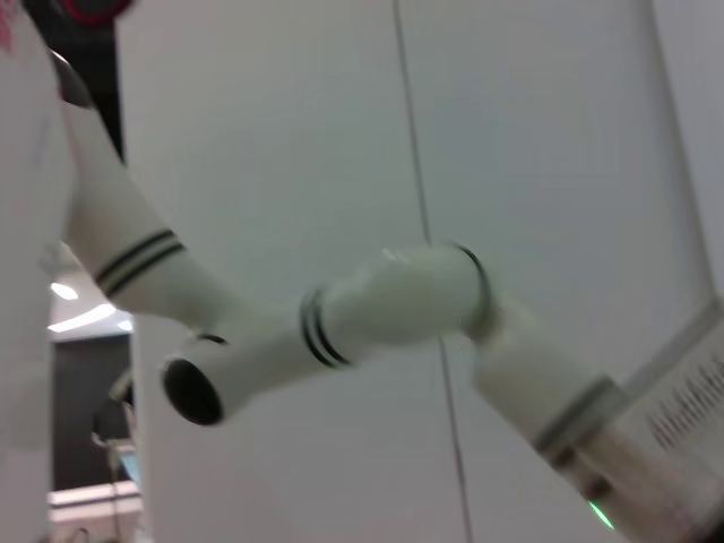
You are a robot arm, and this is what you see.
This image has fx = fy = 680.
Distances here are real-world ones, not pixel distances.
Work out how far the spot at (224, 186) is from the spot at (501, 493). 541 millimeters
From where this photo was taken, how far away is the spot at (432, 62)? 972 millimeters
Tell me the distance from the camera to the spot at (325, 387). 880 millimeters
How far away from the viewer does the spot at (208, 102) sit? 942 millimeters
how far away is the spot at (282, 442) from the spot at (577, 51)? 679 millimeters
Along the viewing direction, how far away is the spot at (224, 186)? 922 millimeters
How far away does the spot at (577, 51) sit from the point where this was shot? 986 millimeters
